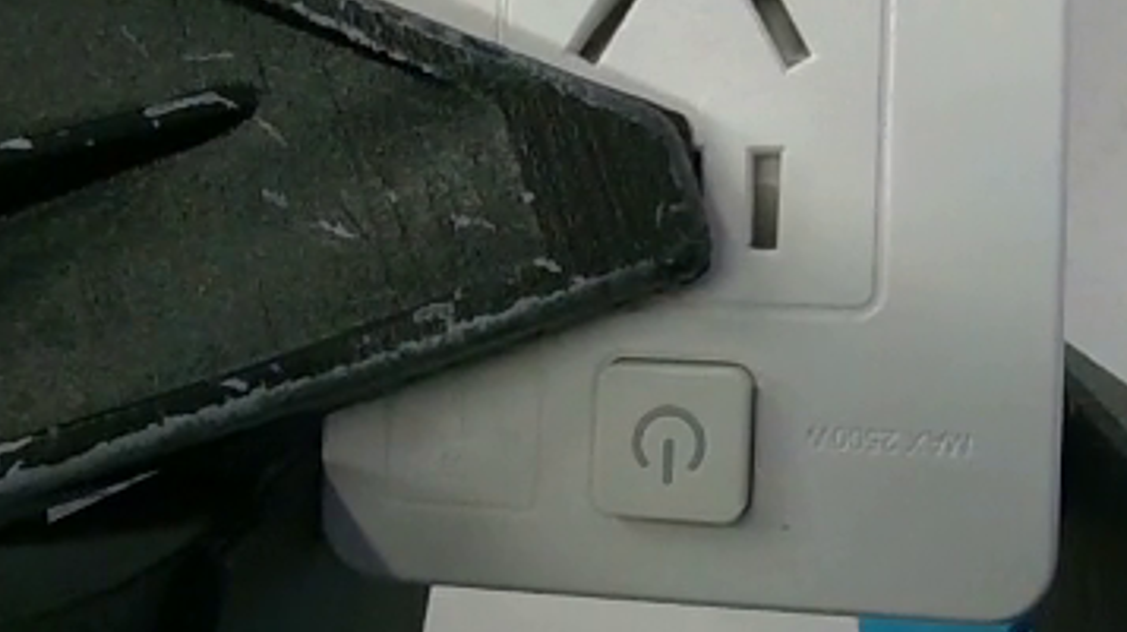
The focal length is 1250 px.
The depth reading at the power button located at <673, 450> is 9 cm.
